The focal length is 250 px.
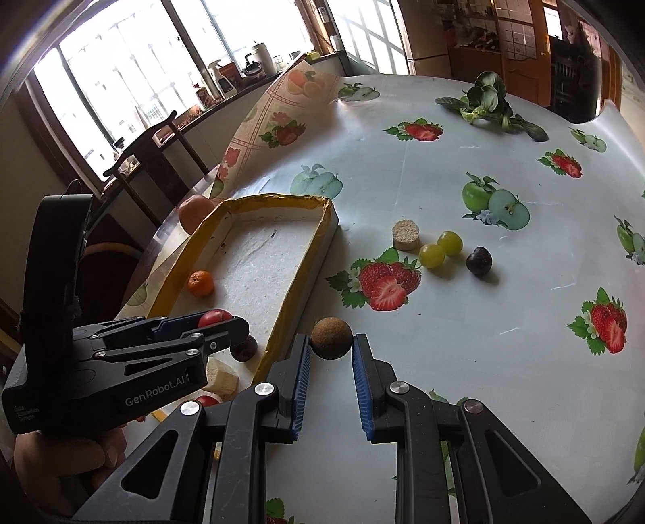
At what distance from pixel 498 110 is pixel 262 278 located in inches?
18.30

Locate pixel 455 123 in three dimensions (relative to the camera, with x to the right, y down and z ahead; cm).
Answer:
(21.1, -25.8, 31.7)

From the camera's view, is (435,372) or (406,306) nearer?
(435,372)

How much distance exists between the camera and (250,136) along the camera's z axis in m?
0.421

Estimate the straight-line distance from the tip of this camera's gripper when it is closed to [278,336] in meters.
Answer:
0.085

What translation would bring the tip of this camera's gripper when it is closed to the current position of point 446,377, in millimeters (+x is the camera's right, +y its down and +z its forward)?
(91, 42, 39)

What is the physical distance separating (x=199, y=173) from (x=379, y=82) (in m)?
1.052

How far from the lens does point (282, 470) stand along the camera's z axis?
6.17 inches

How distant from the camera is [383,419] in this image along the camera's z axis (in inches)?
2.64

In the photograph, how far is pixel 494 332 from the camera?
17.4cm

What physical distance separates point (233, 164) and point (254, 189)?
9.1 cm

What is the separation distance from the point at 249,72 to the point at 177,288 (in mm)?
1409

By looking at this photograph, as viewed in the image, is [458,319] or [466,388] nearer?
[466,388]

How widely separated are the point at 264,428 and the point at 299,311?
17.0cm

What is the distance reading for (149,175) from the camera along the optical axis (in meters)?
0.893

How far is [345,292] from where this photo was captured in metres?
0.247

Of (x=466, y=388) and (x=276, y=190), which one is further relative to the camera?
(x=276, y=190)

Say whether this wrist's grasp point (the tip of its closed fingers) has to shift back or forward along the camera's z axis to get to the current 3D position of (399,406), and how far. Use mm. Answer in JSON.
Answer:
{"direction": "back", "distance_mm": 59}

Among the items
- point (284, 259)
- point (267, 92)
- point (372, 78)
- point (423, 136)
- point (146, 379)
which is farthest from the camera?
point (372, 78)

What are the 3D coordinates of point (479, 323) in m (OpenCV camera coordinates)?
(0.130, 0.040, 0.184)

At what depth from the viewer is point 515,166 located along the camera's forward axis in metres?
0.253

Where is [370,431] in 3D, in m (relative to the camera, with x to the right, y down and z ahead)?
(0.013, 0.048, 0.065)

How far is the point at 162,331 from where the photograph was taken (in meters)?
0.154

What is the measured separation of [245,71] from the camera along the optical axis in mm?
998

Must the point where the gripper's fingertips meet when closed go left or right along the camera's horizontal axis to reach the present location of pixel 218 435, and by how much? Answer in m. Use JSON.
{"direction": "left", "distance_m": 0.035}

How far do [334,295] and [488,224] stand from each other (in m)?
0.191

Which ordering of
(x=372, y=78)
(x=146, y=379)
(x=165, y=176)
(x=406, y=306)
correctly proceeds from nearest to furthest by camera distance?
(x=146, y=379) < (x=406, y=306) < (x=372, y=78) < (x=165, y=176)
